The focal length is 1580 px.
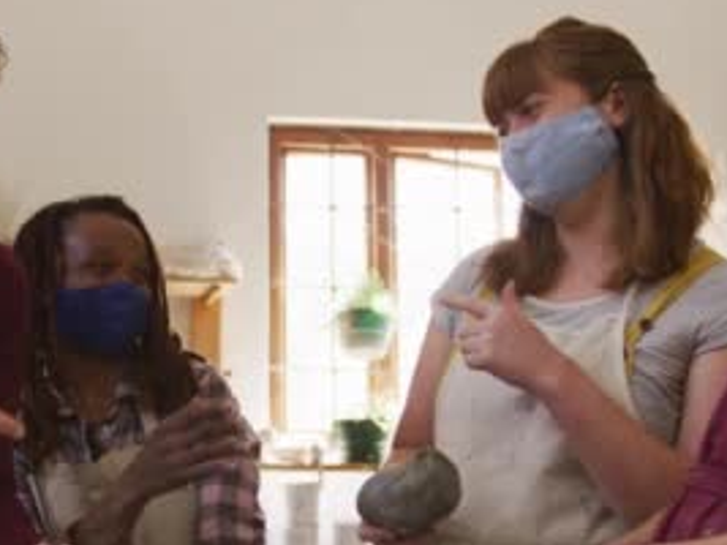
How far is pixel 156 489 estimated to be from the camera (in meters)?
2.16

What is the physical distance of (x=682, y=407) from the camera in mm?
1814

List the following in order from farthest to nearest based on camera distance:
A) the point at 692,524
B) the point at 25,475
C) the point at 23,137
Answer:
the point at 23,137, the point at 25,475, the point at 692,524

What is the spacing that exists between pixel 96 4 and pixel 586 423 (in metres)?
4.11

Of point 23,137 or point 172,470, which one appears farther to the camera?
point 23,137

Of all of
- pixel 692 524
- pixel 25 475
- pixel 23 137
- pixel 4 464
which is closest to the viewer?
pixel 692 524

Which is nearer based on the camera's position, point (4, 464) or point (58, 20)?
point (4, 464)

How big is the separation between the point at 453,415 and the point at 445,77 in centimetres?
389

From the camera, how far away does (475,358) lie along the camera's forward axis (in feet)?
5.81

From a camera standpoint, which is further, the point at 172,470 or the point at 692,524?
the point at 172,470

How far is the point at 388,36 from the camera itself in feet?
18.7

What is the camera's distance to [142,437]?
2.28 m

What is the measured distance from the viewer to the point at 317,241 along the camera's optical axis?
18.5 feet

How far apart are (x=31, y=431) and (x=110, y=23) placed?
3.43 m

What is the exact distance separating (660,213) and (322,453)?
3.40 meters

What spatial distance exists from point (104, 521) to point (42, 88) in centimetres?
343

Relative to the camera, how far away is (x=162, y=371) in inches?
90.9

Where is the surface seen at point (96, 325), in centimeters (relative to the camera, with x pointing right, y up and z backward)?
(-38, -8, -224)

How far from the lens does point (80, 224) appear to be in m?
2.33

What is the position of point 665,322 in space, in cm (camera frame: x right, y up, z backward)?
(34, -6, -181)

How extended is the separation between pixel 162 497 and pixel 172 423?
5.5 inches

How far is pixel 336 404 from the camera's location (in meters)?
5.50

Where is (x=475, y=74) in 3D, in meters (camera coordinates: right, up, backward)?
(0.39, 0.70, -5.74)
